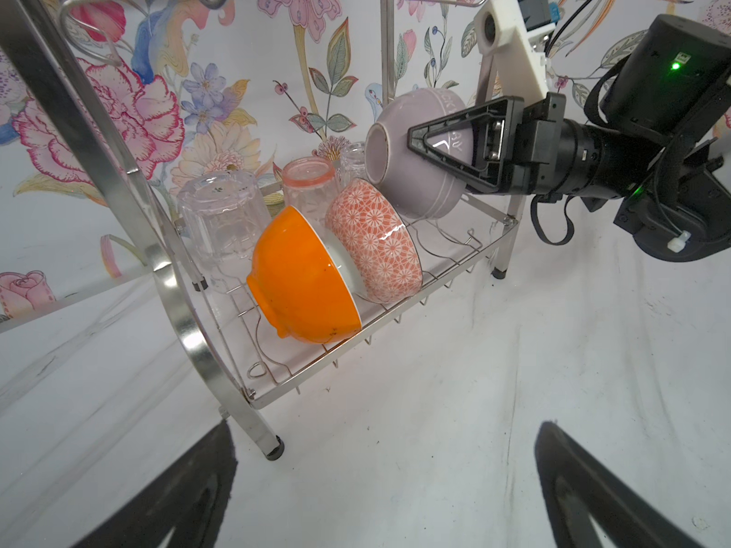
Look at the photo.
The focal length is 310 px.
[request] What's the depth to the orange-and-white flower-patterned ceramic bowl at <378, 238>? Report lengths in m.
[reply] 0.240
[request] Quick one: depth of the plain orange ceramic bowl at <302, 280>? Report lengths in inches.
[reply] 8.6
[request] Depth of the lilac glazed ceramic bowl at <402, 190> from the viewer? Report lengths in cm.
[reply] 26.8
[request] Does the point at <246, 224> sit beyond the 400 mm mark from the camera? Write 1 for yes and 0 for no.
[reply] 0
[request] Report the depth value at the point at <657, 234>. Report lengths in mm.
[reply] 232
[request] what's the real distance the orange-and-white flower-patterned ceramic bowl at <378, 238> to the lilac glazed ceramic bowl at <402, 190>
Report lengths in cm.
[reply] 5.6
